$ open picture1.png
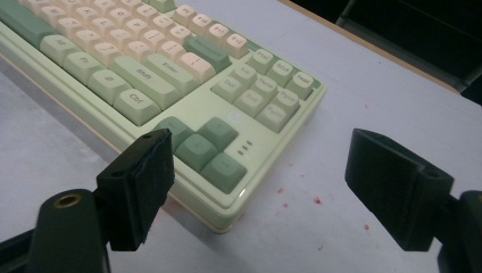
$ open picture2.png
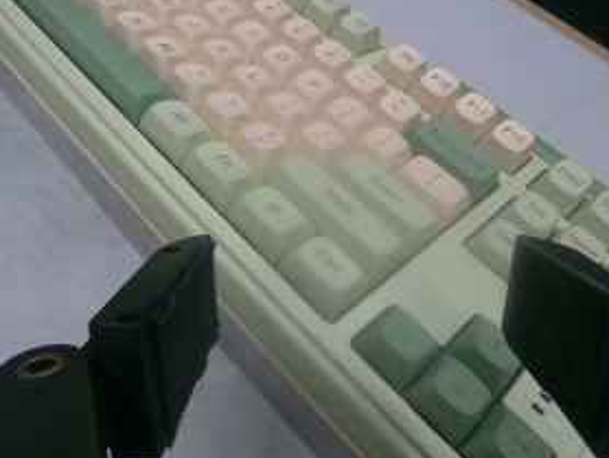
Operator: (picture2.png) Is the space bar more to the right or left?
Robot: left
